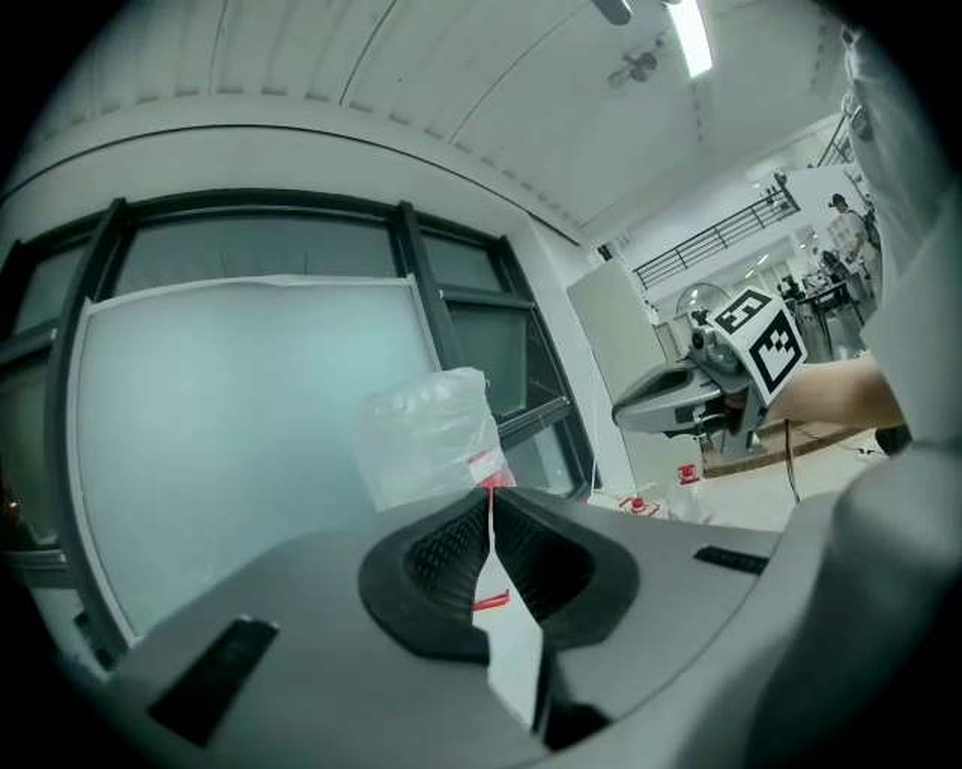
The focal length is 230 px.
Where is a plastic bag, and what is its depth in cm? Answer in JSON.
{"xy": [426, 433], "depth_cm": 31.5}
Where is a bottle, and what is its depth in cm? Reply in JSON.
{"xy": [680, 497], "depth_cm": 93.5}
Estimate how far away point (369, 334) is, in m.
0.91
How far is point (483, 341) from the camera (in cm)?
134.0
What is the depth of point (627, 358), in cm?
131.3
